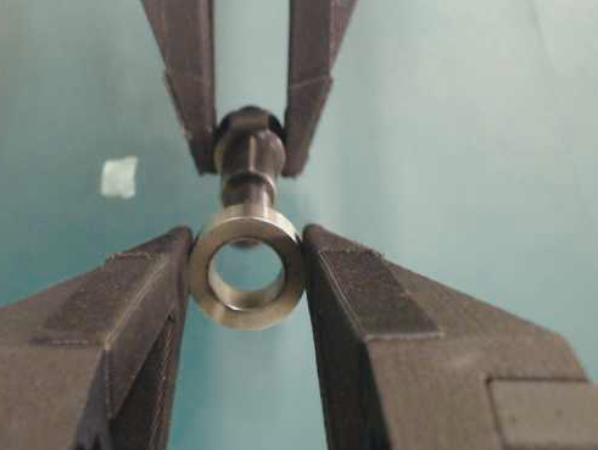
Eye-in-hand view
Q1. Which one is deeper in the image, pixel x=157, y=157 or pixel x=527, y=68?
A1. pixel x=527, y=68

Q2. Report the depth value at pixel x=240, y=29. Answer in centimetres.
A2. 30.7 centimetres

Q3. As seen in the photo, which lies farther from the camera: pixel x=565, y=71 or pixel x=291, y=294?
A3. pixel x=565, y=71

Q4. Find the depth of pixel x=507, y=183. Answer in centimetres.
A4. 31.4 centimetres

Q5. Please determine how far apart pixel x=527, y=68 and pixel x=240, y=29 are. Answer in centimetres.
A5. 12.9 centimetres

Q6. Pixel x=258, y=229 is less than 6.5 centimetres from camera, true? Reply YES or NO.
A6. NO

